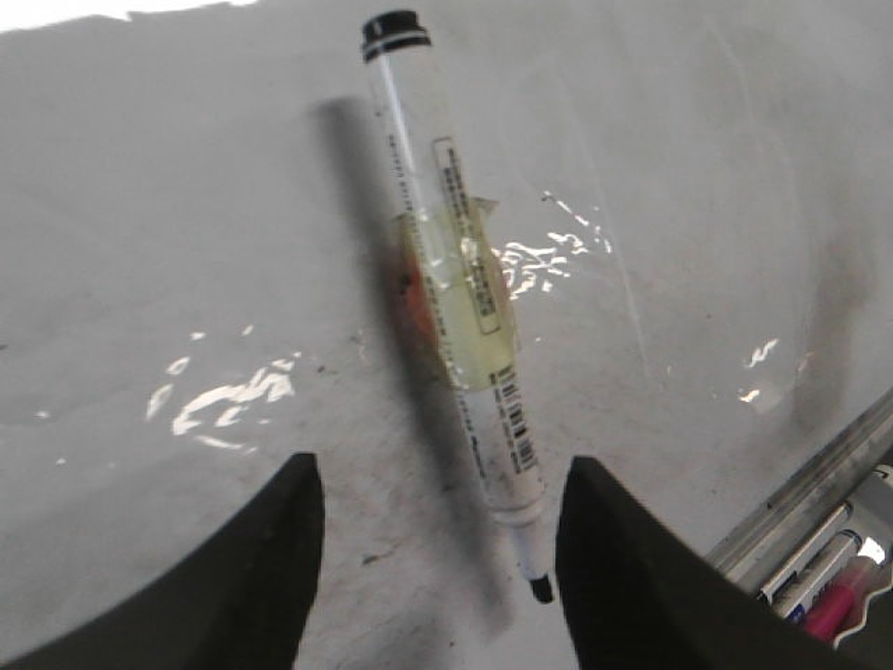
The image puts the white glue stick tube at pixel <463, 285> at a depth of 15.0 centimetres.
